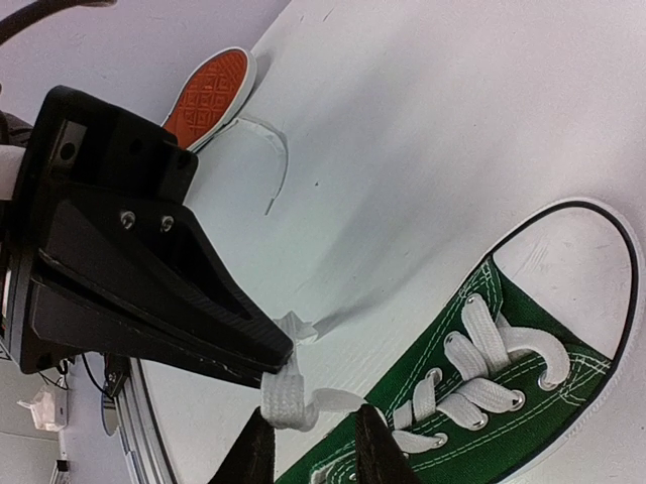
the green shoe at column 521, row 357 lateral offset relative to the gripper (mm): 78 right
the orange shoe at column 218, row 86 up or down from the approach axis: up
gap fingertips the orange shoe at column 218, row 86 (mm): 438
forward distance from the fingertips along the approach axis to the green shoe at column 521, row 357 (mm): 22
